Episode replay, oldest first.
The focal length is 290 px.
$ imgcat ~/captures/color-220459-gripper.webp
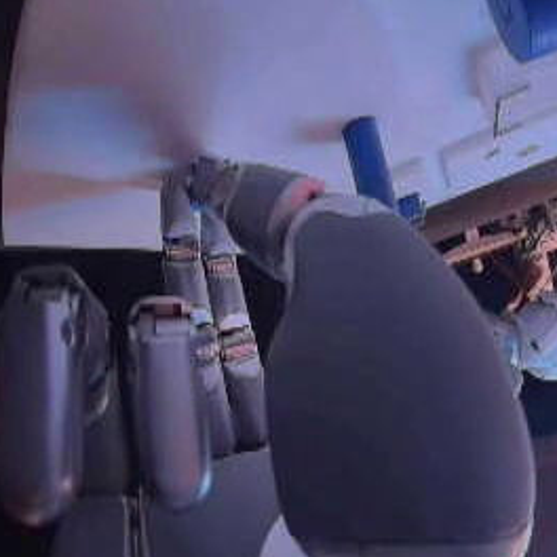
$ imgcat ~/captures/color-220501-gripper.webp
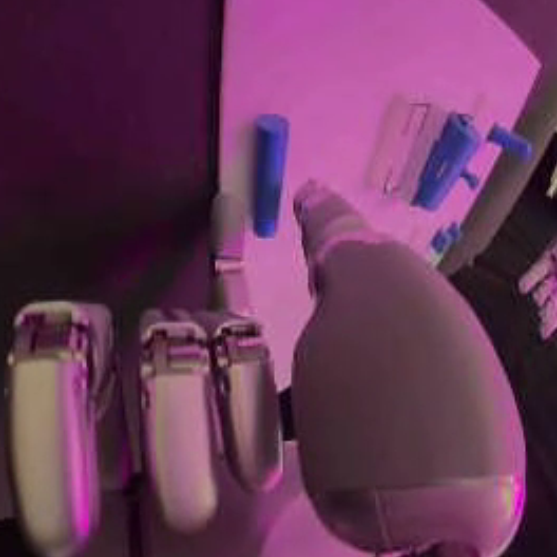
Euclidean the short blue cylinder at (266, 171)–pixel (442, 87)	14.9 centimeters
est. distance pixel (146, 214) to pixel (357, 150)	12.6 centimeters
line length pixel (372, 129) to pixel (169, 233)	12.8 centimeters
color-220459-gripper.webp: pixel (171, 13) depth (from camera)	6.3 centimeters
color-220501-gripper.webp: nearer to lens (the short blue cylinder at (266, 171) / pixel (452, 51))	the short blue cylinder at (266, 171)
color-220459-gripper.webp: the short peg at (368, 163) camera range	11.3 centimeters
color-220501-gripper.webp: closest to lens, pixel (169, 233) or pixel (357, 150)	pixel (169, 233)
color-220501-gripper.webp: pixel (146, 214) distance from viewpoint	12.4 centimeters
